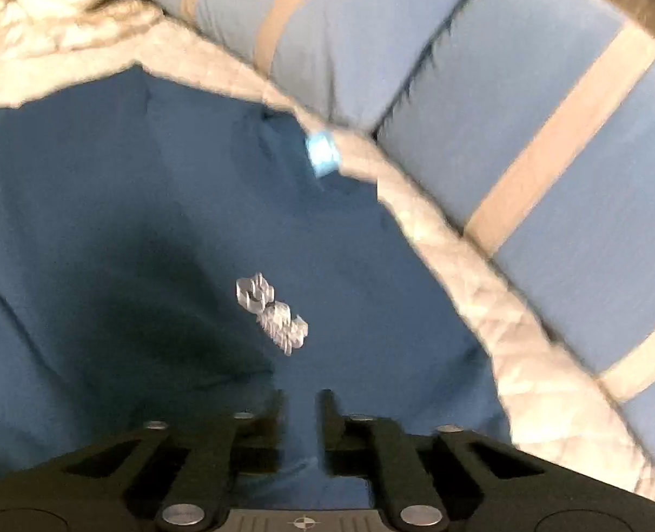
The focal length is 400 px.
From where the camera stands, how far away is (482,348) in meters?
0.325

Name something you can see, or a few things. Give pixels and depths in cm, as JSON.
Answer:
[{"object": "logo", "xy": [273, 314], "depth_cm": 28.0}, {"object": "shirt", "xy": [92, 249], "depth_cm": 25.3}, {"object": "light blue tag", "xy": [322, 152], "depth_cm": 40.1}]

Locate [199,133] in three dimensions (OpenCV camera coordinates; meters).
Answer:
(-0.126, -0.136, 0.380)

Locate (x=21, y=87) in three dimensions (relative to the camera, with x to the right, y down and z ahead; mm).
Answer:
(-388, -245, 375)

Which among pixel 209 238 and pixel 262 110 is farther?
pixel 262 110

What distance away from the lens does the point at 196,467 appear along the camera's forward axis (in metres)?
0.066

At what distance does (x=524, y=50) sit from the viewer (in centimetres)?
33.1

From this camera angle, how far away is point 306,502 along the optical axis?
195 millimetres

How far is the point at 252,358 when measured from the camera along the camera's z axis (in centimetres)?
25.1

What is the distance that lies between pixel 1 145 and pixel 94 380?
0.263m

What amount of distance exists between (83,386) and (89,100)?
1.056 feet

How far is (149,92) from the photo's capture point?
41.1cm

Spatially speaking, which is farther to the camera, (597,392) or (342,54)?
(342,54)

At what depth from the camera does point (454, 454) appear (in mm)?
72

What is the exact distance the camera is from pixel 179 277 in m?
0.270

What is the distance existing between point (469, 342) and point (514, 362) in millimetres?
53

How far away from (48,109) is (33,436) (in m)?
0.331

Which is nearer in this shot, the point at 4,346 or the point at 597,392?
the point at 4,346
